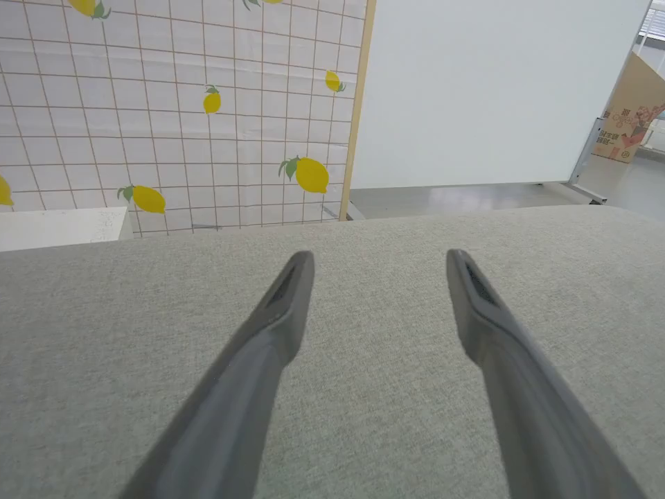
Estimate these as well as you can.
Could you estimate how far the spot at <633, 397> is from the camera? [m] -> The camera is 0.167 metres from the spot at <633, 397>.
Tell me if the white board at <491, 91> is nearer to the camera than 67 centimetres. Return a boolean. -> false
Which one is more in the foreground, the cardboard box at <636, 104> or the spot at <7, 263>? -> The spot at <7, 263> is closer to the camera.
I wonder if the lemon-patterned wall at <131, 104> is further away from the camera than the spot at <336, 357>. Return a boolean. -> true
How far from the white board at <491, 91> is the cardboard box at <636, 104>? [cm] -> That's roughly 199.7 centimetres.
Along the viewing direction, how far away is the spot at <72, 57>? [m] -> Maybe 0.545 metres.
